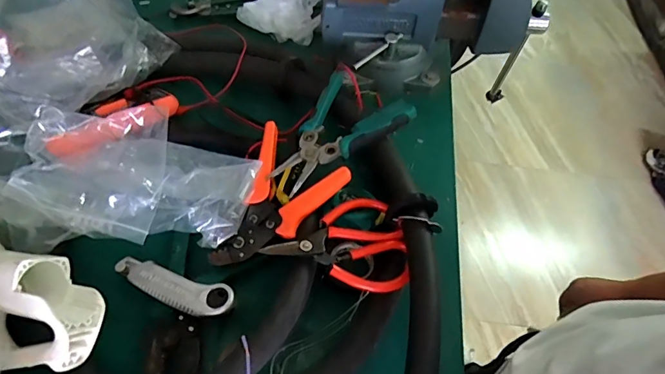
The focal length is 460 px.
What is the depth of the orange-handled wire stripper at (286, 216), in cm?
54.1
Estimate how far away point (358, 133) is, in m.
0.550
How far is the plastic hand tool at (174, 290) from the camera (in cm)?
49.9
